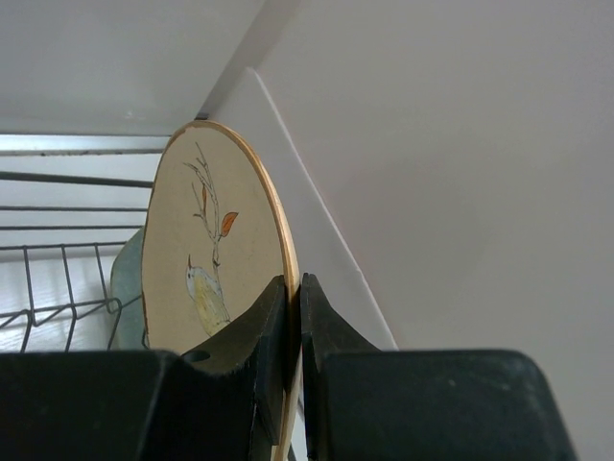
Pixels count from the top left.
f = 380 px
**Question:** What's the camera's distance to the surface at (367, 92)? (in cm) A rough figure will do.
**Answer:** 41 centimeters

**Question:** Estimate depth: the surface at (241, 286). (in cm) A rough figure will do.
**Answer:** 19 centimeters

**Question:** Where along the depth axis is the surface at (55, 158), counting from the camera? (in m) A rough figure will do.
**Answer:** 0.42 meters

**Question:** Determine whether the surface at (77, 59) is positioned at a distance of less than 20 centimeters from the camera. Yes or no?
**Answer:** no

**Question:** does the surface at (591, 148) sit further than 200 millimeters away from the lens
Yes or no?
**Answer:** yes

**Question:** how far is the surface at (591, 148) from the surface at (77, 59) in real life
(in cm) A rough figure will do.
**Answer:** 48 centimeters

